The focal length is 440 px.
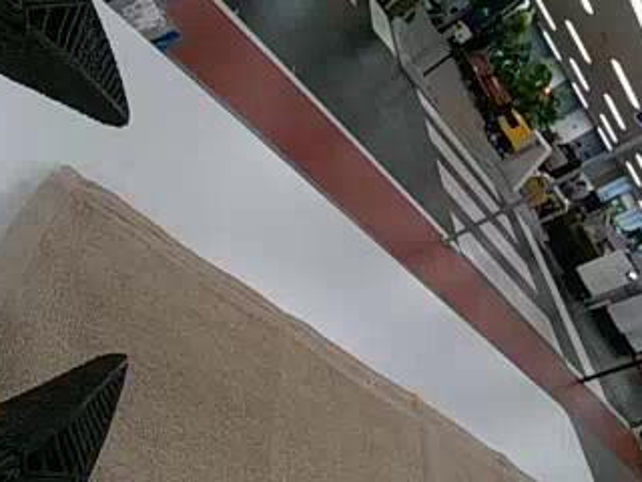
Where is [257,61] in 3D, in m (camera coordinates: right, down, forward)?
(-0.385, -1.091, 2.614)

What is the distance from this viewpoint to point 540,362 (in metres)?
3.977

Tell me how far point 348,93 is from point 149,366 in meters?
3.662

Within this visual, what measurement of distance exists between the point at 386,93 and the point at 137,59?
4.595m

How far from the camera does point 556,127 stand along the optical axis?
25.365ft

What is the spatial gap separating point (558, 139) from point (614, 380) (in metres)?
4.051

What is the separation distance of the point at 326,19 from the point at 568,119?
538.9cm

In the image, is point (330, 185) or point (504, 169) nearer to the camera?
point (330, 185)

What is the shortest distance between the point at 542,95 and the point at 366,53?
4388mm

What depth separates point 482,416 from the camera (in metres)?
0.577

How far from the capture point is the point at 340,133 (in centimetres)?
306.3

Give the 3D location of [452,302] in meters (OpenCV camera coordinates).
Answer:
(0.910, 0.426, 3.061)

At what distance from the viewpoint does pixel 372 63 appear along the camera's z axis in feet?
16.113

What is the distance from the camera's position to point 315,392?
35.6cm

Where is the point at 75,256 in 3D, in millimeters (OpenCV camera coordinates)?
(-146, 9, 251)

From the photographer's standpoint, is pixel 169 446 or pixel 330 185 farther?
pixel 330 185

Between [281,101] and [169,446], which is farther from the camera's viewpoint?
[281,101]

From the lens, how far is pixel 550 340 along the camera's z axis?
4.631 meters

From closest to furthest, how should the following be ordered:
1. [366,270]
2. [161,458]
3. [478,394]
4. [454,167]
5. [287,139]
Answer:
[161,458]
[366,270]
[478,394]
[287,139]
[454,167]

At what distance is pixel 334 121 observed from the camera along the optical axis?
10.091 ft

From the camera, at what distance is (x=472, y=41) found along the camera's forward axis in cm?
777.7

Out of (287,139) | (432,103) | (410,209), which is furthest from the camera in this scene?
(432,103)

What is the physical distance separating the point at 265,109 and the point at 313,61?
1.274 m
